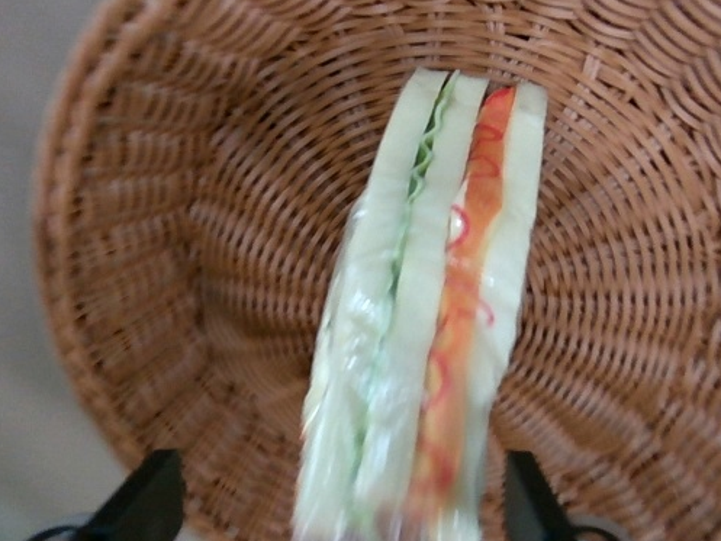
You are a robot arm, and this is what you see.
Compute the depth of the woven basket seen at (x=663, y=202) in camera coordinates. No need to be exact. 8 in.
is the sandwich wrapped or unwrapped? wrapped in clear plastic
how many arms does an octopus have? eight
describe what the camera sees A long layered sandwich in clear wrap is in a brown woven basket, with two dark gripper tips at the bottom edge.
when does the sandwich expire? Can't tell, there's no readable date in the photo.
